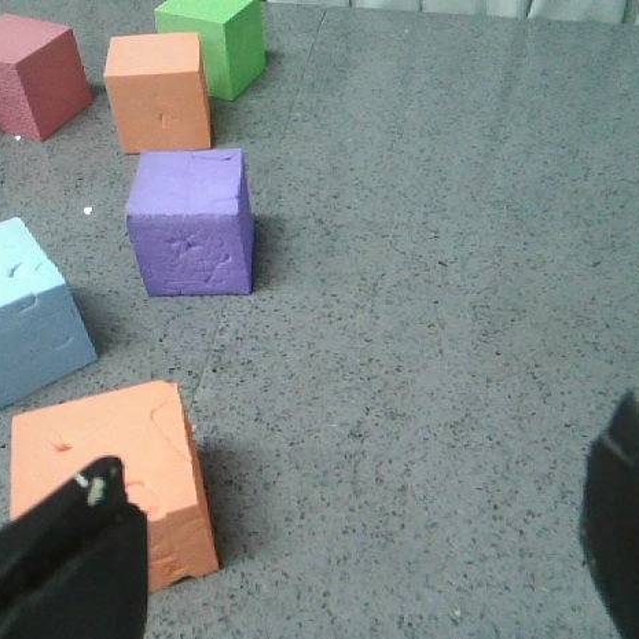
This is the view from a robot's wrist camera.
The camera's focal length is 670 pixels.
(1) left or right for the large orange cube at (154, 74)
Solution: For the large orange cube at (154, 74), it's left.
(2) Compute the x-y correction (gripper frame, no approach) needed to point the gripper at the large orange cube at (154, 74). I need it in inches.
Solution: Move 5.2 inches to the left and 2.4 inches up.
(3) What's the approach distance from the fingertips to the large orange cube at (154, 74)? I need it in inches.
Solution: 14.8 inches from the fingertips.
